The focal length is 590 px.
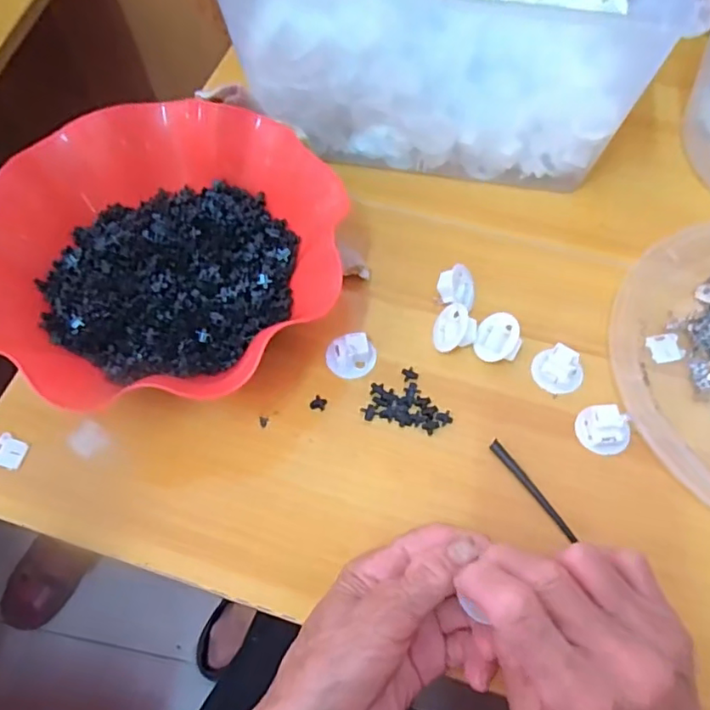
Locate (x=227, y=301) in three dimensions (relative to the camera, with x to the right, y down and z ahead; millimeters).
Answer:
(-83, -33, 384)

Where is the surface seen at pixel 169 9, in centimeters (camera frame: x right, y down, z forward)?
(-22.1, -41.0, 73.8)

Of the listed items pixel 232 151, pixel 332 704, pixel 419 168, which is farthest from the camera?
pixel 419 168

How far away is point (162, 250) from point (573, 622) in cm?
32.7

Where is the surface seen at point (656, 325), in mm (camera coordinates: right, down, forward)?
(201, -19, 390)

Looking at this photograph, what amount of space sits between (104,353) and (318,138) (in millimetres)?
221

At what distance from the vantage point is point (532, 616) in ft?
0.716

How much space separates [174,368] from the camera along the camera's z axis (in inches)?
14.05

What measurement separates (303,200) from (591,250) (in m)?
0.209

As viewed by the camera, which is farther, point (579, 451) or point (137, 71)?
point (137, 71)

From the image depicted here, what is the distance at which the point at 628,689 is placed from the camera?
0.676 feet

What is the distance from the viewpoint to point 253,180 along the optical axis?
1.345 ft

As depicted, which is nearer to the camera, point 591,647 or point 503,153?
point 591,647

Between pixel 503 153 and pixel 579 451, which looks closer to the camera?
pixel 579 451

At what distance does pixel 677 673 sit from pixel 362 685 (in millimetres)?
126

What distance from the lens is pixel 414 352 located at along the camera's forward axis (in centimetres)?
38.6

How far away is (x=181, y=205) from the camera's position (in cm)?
40.3

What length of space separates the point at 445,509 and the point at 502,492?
3.5 cm

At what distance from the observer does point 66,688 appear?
0.692 meters

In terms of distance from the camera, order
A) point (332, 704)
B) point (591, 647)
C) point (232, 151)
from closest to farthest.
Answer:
1. point (591, 647)
2. point (332, 704)
3. point (232, 151)

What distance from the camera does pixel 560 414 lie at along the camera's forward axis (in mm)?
366

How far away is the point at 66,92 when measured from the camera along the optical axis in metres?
0.731

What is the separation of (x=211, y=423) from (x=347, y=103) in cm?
23.4
